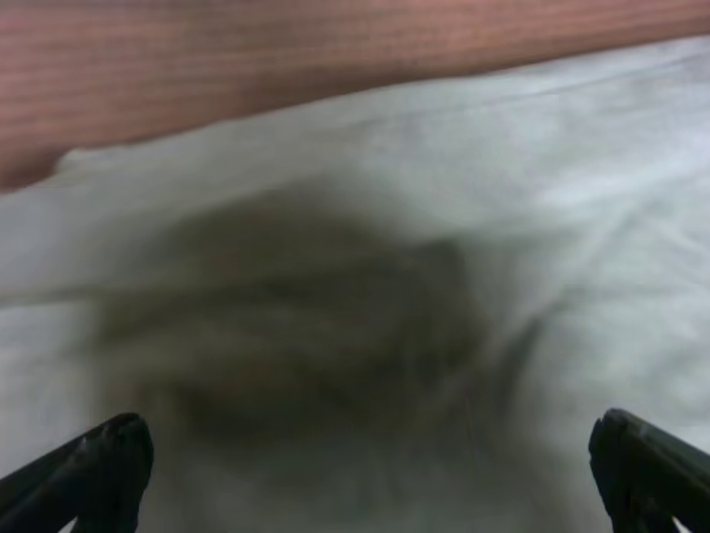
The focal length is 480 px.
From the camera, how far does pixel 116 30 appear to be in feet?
0.54

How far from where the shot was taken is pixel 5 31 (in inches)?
6.32

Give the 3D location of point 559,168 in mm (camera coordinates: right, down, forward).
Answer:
(73, -35, 167)

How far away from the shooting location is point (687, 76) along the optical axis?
18.0 centimetres

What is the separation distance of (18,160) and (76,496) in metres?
0.12

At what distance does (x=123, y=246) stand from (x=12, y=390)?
5.0 cm

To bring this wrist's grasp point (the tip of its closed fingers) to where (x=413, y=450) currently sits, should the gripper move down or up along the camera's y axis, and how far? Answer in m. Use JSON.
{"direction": "down", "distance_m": 0.022}

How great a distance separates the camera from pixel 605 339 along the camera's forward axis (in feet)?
0.51

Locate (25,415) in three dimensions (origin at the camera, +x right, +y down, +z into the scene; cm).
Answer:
(-9.3, 4.2, 13.8)

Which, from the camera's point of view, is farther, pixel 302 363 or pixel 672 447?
pixel 302 363

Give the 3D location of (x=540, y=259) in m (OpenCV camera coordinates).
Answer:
(0.063, -0.002, 0.160)

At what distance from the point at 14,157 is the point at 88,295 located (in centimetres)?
5.0

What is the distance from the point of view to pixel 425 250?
0.16 m

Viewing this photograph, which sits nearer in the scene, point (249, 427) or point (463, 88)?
point (249, 427)

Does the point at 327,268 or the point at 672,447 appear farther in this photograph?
the point at 327,268

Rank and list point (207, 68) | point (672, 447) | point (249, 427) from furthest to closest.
point (207, 68) → point (249, 427) → point (672, 447)

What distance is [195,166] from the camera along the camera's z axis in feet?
0.51

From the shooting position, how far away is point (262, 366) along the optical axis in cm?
14.6

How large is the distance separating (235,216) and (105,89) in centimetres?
6.1

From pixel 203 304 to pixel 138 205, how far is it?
38mm

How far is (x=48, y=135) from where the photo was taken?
0.15 m

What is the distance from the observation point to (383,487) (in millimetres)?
141

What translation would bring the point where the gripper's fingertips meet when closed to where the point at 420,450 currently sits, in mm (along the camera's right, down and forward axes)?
(17, 22, 49)

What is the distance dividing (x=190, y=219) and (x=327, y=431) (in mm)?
78

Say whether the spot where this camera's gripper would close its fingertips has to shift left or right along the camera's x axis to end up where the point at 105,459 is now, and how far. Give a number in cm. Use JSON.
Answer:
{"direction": "left", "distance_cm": 4.5}

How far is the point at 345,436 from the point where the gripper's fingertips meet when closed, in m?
0.05

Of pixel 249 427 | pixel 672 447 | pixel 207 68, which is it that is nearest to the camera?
pixel 672 447
